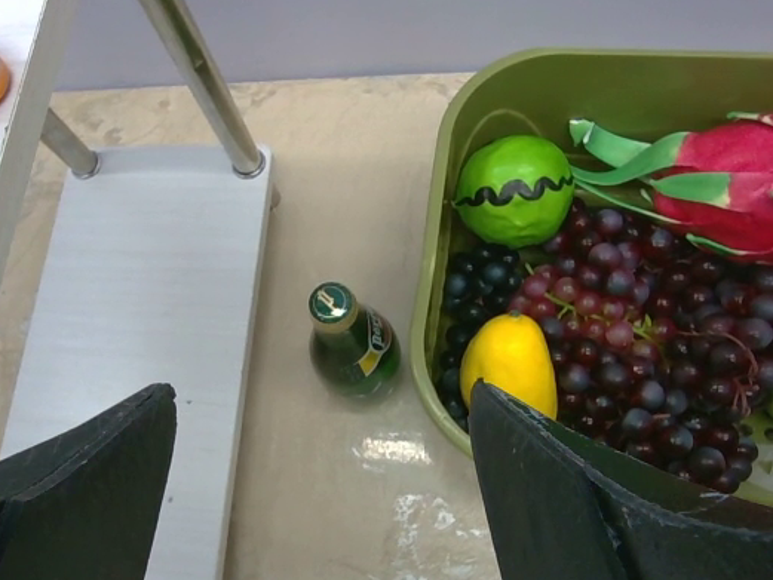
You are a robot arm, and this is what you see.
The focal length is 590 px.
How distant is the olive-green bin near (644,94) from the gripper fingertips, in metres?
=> 0.378
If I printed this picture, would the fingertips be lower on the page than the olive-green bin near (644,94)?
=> yes
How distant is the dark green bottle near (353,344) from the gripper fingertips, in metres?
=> 0.224
